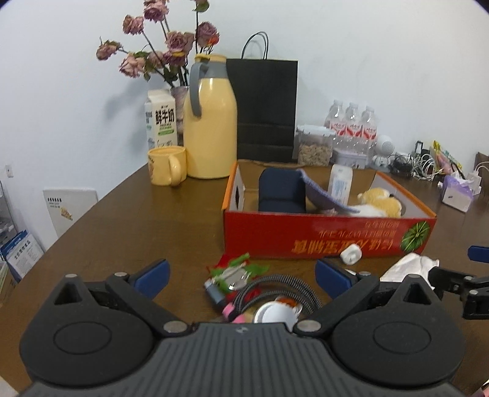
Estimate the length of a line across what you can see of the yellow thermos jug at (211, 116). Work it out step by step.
Physical size ≈ 12.9 cm
Edges: (183, 116), (237, 116)
Size in pixels = 237 - 183 = 54 px
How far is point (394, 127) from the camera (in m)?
0.698
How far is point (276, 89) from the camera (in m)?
0.582
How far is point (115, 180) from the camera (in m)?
0.841
